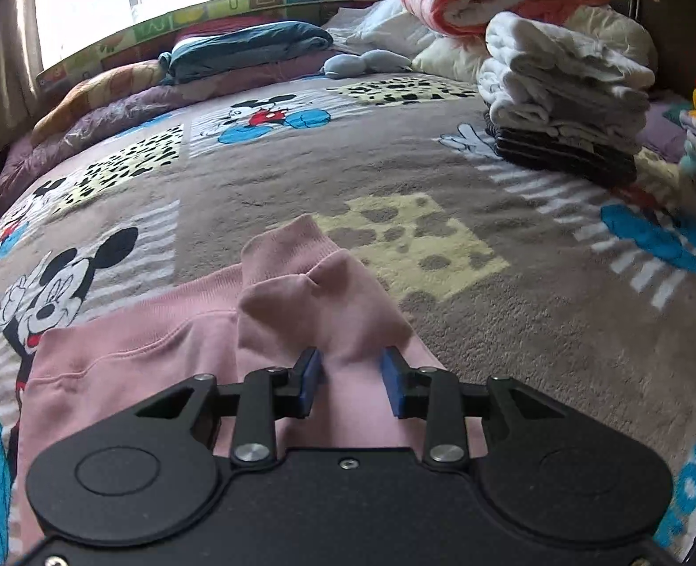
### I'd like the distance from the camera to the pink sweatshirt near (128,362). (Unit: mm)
155

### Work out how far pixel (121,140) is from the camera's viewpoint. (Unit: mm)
656

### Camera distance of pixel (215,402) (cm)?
8.1

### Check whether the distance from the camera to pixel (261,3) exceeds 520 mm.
yes

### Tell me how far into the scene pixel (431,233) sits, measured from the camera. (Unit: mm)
234

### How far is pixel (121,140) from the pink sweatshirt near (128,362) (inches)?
31.8

